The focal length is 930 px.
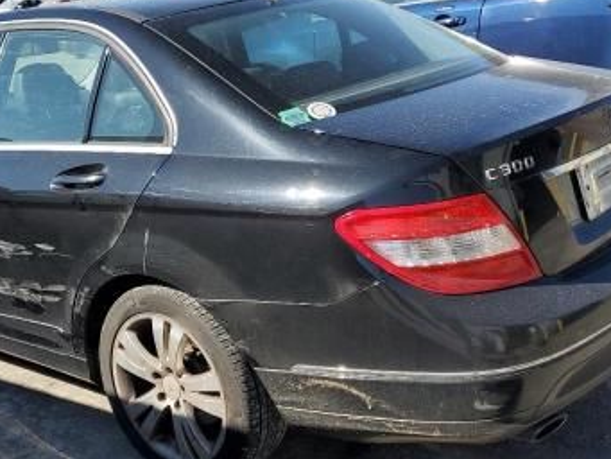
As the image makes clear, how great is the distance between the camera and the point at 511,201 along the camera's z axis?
2.69 meters

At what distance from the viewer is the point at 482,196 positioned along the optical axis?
104 inches

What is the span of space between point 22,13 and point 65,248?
1.12m

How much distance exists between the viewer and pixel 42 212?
334cm

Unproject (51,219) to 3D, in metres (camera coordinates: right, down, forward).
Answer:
(-0.93, -0.04, 3.31)

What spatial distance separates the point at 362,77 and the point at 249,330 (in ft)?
3.45

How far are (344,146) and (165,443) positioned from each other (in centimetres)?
129

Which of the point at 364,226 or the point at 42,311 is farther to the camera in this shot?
the point at 42,311

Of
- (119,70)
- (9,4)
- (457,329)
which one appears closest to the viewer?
(457,329)

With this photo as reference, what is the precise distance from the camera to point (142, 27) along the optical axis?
329 centimetres

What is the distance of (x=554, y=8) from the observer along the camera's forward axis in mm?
5985

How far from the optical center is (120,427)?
3.42 meters

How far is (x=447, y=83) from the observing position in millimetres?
3352

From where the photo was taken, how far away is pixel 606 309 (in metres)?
2.84

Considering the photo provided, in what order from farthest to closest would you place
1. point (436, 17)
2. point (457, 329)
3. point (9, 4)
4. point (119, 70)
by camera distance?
1. point (9, 4)
2. point (436, 17)
3. point (119, 70)
4. point (457, 329)

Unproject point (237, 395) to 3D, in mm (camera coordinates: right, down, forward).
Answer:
(-217, 523, 2938)

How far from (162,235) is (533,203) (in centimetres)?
114

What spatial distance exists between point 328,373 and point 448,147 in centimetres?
74

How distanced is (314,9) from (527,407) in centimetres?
184

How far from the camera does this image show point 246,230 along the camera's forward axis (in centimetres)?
280

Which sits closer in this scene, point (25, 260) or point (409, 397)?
point (409, 397)

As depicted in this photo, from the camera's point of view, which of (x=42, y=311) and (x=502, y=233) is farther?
(x=42, y=311)

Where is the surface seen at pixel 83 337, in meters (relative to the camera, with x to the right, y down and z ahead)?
(-0.82, 0.40, 3.39)
